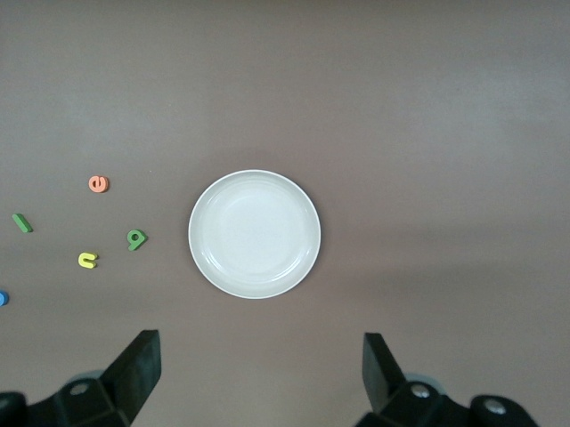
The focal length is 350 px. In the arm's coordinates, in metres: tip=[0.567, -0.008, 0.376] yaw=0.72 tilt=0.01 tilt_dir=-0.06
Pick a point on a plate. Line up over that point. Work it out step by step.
Plate: pixel (254, 227)
Where the gripper would land: (276, 223)
Gap right in the picture ≈ -0.035 m
Gap up in the picture ≈ -0.005 m
Picture right, in the arm's axes = (cos(yaw), sin(yaw)) = (cos(0.72), sin(0.72)) = (0.752, 0.659)
Picture up, in the arm's axes = (-sin(yaw), cos(yaw)) = (-0.659, 0.752)
Move = gap right * picture right + gap up * picture up = -0.035 * (0.752, 0.659) + (-0.005) * (-0.659, 0.752) = (-0.023, -0.027) m
Goal = tip + move = (0.567, -0.008) + (-0.023, -0.027) = (0.544, -0.035) m
Length of the move = sqrt((-0.023)^2 + (-0.027)^2) = 0.035 m
Lined up to begin with (within 0.02 m)? 0.035 >= 0.02, so no
